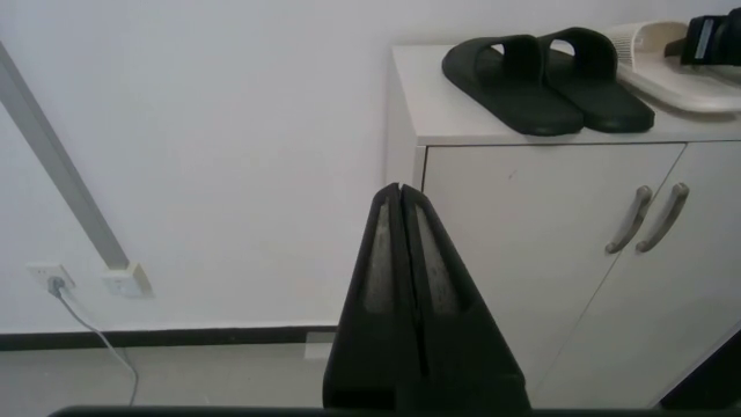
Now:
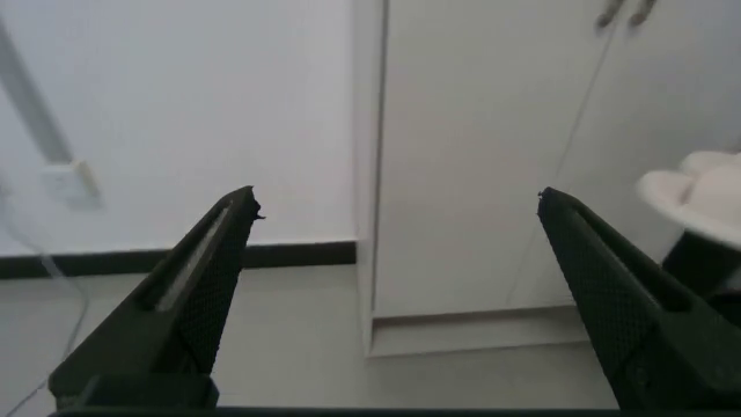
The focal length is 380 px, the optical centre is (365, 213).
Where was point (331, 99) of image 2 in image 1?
[362, 220]
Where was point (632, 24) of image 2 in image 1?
[639, 250]
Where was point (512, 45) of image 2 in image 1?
[530, 266]
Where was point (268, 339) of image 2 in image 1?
out of view
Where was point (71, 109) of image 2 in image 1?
[131, 228]
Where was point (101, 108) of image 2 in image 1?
[157, 227]
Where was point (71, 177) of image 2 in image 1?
[128, 280]
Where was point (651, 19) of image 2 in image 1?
[655, 245]
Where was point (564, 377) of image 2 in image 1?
out of view
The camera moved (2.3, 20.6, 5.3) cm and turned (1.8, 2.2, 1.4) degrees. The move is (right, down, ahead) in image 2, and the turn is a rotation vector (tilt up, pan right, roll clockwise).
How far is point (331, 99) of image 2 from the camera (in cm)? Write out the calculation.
Match in image 1: (362, 220)
Lens distortion: small
With the camera's turn undone = (362, 220) rotated by (-1.8, -2.2, -1.4) degrees = (348, 232)
Shift in y = 232 - 99 = 133 px
Pixels from centre = 232 - 213 = 19 px
Depth = (focal length · move down - pixels from centre · move ahead) / shift = (380 · 20.6 - 19 · 5.3) / 133 = (7828 - 100.7) / 133 = 7727.3 / 133 = 58.1 cm
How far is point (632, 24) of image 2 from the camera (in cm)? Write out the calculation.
Match in image 1: (639, 250)
Lens distortion: small
With the camera's turn undone = (639, 250) rotated by (-1.8, -2.2, -1.4) degrees = (619, 255)
Shift in y = 255 - 24 = 231 px
Pixels from centre = 255 - 213 = 42 px
Depth = (focal length · move down - pixels from centre · move ahead) / shift = (380 · 20.6 - 42 · 5.3) / 231 = (7828 - 222.6) / 231 = 7605.4 / 231 = 32.9 cm
